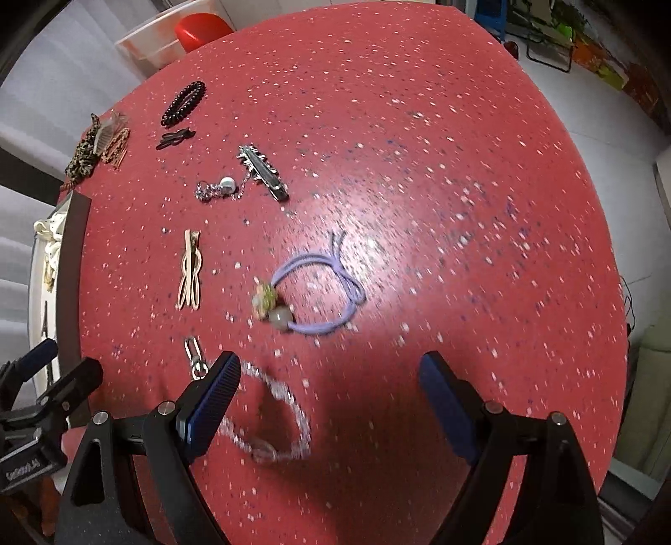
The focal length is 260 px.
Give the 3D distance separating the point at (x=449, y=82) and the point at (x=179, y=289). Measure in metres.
0.281 m

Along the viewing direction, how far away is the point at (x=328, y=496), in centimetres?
12.8 cm

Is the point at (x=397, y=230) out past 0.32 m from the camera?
no

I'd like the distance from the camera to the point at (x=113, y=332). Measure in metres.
0.175 m

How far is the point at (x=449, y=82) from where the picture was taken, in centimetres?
15.5 cm

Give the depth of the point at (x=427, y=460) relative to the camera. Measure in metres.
0.123 m

